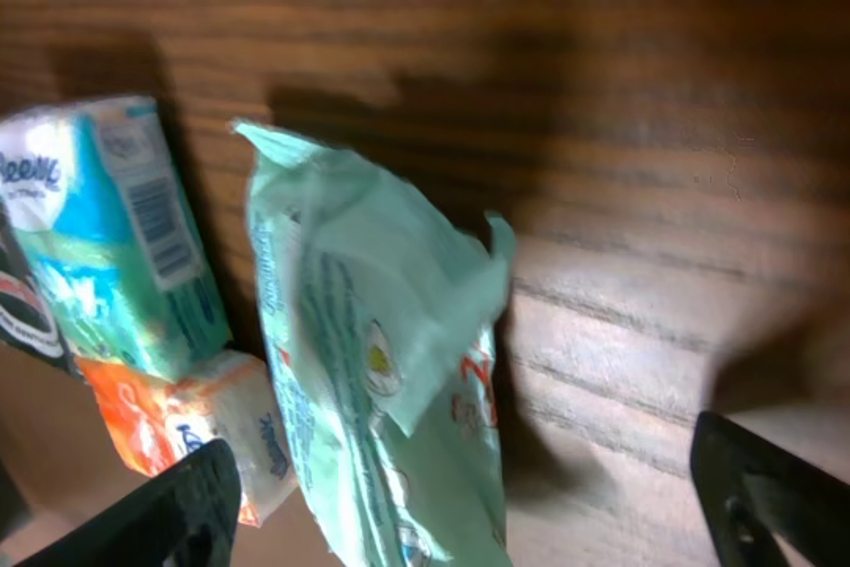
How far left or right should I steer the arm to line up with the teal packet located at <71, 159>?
0.091 metres to the left
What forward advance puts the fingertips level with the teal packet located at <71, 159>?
approximately 0.051 metres
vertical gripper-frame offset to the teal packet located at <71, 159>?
0.047 metres up
